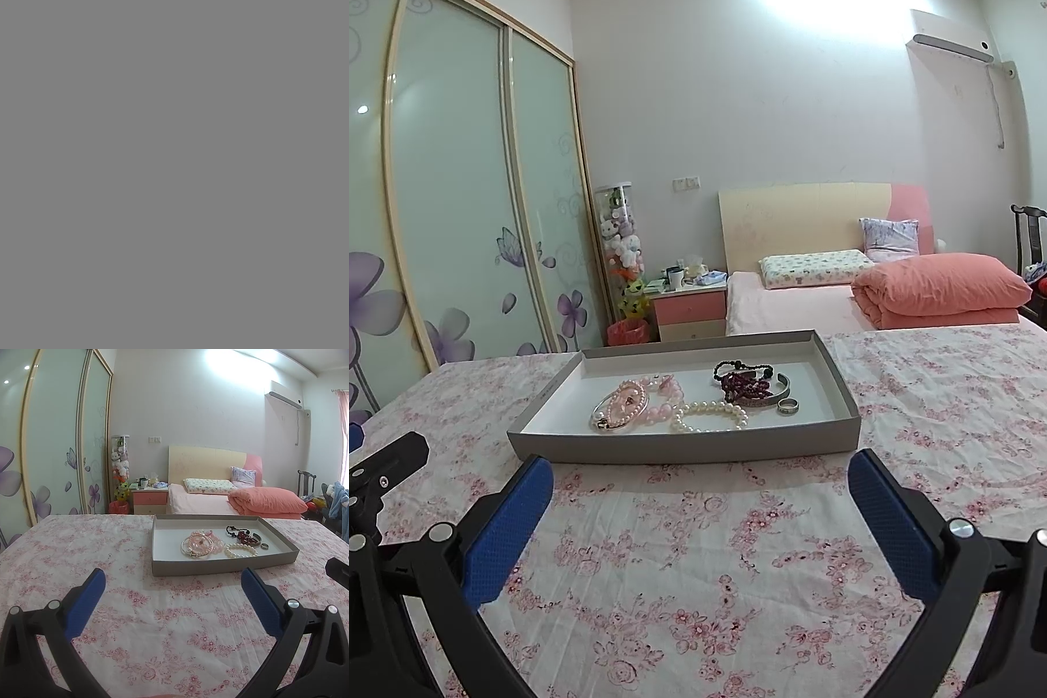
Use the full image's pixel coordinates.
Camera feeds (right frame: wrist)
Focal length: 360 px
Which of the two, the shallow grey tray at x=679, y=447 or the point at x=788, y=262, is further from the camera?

the point at x=788, y=262

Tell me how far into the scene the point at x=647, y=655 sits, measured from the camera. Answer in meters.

0.139 meters

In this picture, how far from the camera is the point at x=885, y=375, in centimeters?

37.3 centimeters

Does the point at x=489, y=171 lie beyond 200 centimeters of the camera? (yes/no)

no

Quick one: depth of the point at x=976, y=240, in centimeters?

203.0 centimeters

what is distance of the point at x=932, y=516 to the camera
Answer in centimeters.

6.4 centimeters

